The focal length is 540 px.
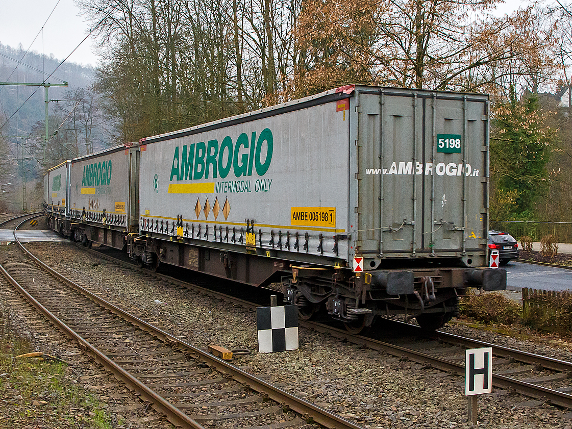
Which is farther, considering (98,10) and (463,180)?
(98,10)

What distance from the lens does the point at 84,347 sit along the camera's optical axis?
325 inches

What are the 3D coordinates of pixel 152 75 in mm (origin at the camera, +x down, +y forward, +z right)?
(-7056, 27394, -6772)

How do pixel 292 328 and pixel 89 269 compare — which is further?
pixel 89 269

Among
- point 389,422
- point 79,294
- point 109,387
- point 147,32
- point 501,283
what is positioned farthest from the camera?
point 147,32

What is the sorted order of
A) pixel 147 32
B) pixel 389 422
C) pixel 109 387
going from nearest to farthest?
pixel 389 422 < pixel 109 387 < pixel 147 32

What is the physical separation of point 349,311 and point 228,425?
9.87 feet

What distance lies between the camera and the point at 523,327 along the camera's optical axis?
977cm

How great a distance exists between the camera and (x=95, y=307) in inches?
459

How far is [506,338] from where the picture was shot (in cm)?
888

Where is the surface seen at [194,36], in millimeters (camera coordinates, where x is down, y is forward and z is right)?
(-8490, 25783, -4354)

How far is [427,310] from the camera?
818cm

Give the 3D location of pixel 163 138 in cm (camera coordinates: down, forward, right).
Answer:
(-207, 1470, -333)

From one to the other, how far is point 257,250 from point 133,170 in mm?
8619

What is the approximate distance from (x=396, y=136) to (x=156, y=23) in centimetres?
2442

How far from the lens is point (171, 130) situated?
26722 millimetres

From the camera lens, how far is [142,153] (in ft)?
53.3

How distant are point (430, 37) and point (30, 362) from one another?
465 inches

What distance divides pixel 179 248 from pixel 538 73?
1035cm

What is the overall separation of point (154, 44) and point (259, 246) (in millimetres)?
20067

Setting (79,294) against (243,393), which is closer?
(243,393)

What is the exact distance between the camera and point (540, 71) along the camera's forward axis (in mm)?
13606

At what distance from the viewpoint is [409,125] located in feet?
26.3
